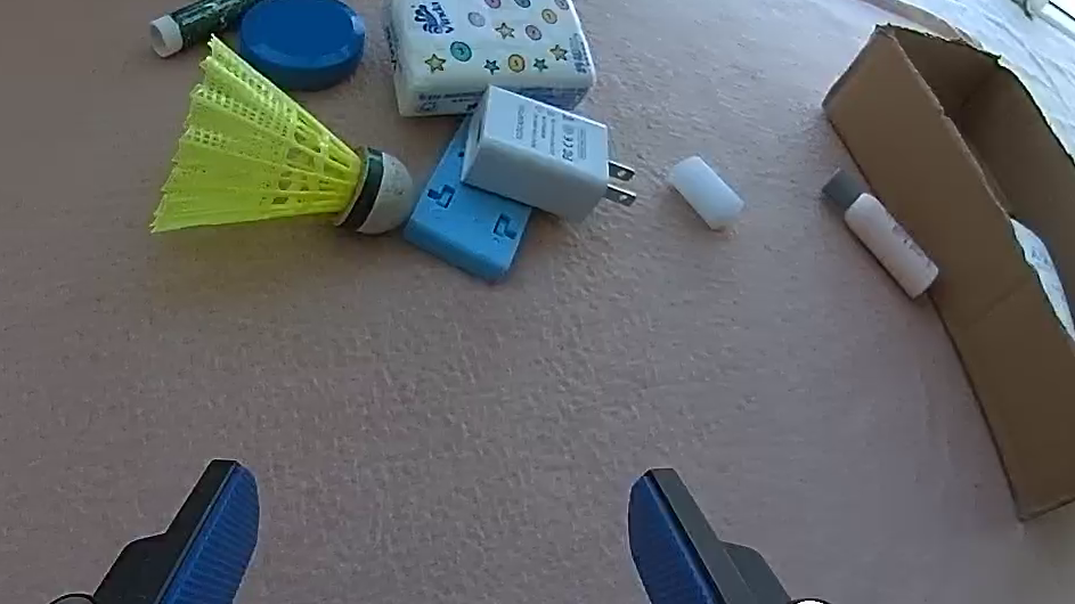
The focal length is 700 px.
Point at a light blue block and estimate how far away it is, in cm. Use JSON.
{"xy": [466, 227], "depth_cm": 23.2}
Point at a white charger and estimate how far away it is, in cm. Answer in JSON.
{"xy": [539, 154], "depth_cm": 22.9}
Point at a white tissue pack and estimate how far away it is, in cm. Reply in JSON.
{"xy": [490, 38], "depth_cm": 24.5}
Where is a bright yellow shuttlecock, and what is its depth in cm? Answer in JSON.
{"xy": [267, 164], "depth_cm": 19.0}
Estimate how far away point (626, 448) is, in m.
0.213
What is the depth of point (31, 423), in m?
0.172
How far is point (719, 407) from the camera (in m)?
0.229
